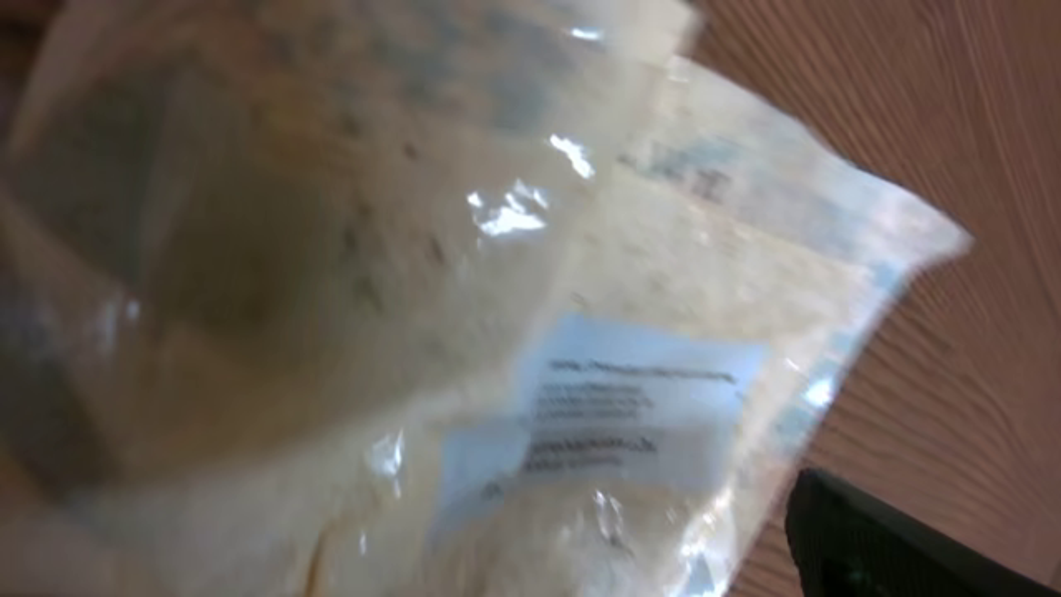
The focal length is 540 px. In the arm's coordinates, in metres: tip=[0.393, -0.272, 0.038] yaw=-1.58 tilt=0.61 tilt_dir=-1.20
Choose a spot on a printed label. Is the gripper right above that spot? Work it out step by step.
Printed label: at (639, 407)
Spot straight below the gripper: (427, 398)
Gap right in the picture ≈ 0.069 m
Gap up in the picture ≈ -0.017 m
Picture right, in the arm's axes = (cos(yaw), sin(yaw)) = (cos(-1.58), sin(-1.58)) = (-0.009, -1.000)
Picture up, in the arm's axes = (-sin(yaw), cos(yaw)) = (1.000, -0.009)
Move = gap right × picture right + gap up × picture up = 0.069 × (-0.009, -1.000) + (-0.017) × (1.000, -0.009) = (-0.018, -0.069) m
Target = tip + move = (0.393, -0.272) + (-0.018, -0.069) = (0.375, -0.341) m
Distance to move = √((-0.018)² + (-0.069)²) = 0.071 m
Lined up (within 0.02 m)? 0.071 ≥ 0.02, so no
